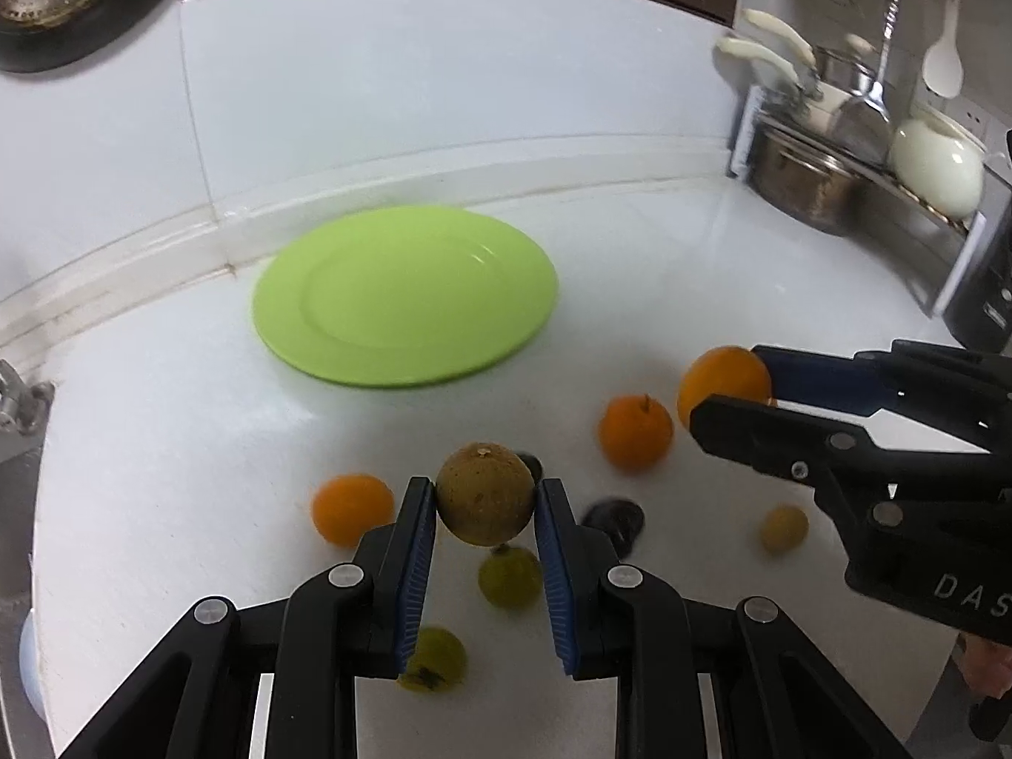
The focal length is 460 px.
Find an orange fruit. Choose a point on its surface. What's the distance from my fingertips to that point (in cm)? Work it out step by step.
Where the fingertips would meet: at (483, 494), depth ~ 13.1 cm
Orange fruit: at (636, 429), depth ~ 21.3 cm
Ahead = object depth - fingertip depth = 21.3 - 13.1 = 8.2 cm
Right of the fingertips ~ 7.4 cm
Down from the fingertips ~ -0.8 cm
Distance = sqrt(ahead**2 + right**2 + down**2) = sqrt(8.2**2 + 7.4**2 + (-0.8)**2) = 11.1 cm
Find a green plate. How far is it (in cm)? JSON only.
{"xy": [393, 296], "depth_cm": 32.3}
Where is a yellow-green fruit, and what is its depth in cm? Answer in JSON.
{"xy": [438, 663], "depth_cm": 14.1}
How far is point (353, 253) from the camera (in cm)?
35.5
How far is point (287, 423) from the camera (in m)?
0.243
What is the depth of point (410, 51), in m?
0.319
